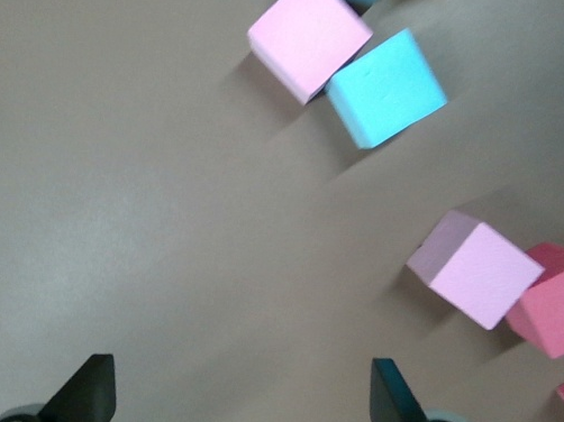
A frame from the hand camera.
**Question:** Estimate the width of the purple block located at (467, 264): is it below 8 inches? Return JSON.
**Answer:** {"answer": true}

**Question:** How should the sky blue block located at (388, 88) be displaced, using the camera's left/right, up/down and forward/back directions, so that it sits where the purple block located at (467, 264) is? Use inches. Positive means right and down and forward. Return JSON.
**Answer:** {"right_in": 2.4, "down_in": 4.9, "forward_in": 0.5}

